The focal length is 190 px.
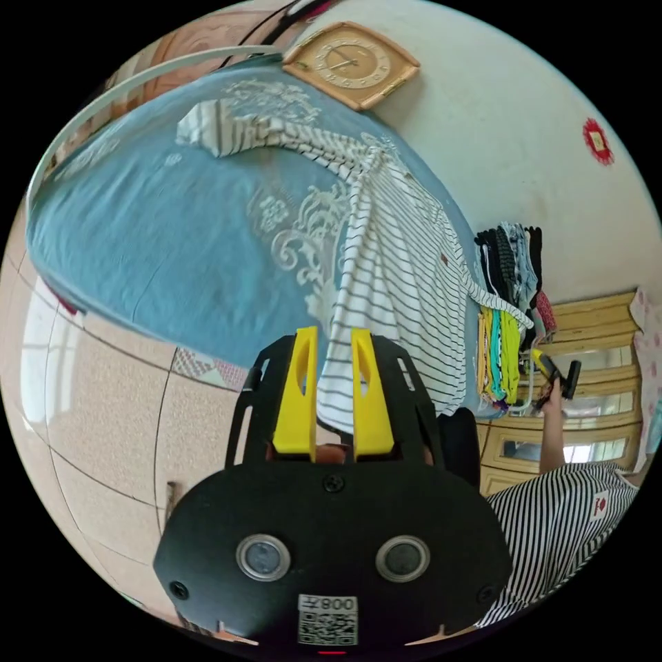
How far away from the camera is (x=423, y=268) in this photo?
52.8 centimetres

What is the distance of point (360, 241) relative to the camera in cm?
36.3

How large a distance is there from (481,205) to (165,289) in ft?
5.27

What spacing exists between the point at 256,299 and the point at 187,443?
86.6 cm

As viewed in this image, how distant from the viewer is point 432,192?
72.4cm

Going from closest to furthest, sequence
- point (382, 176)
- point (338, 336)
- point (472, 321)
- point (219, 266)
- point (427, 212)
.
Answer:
point (219, 266) → point (338, 336) → point (382, 176) → point (427, 212) → point (472, 321)

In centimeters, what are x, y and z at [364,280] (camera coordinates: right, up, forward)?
(5.7, 10.5, 35.2)

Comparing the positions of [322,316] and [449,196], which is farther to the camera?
[449,196]

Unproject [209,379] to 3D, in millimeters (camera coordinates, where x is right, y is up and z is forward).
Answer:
(-556, -192, 743)

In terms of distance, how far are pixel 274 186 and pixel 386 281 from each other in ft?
0.98

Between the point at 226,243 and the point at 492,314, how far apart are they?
113.0 cm

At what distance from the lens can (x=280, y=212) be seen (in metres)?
0.28

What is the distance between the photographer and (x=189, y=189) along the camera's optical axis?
19.2cm

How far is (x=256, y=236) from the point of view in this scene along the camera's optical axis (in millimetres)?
254

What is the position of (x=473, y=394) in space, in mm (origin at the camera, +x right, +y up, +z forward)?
(642, -270, 733)

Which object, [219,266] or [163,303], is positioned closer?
[163,303]

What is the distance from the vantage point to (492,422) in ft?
5.53

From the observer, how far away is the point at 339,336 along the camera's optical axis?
0.30 metres

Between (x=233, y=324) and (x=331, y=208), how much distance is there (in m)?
0.30

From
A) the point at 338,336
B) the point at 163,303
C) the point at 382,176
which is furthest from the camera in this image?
the point at 382,176

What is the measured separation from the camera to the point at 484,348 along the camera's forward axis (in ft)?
2.60

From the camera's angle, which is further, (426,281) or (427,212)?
(427,212)

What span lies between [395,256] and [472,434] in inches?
28.08
